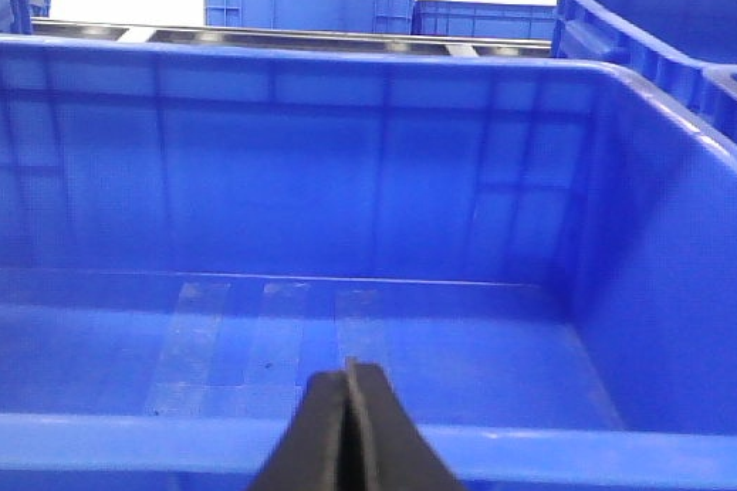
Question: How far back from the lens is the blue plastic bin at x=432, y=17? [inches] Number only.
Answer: 50.9

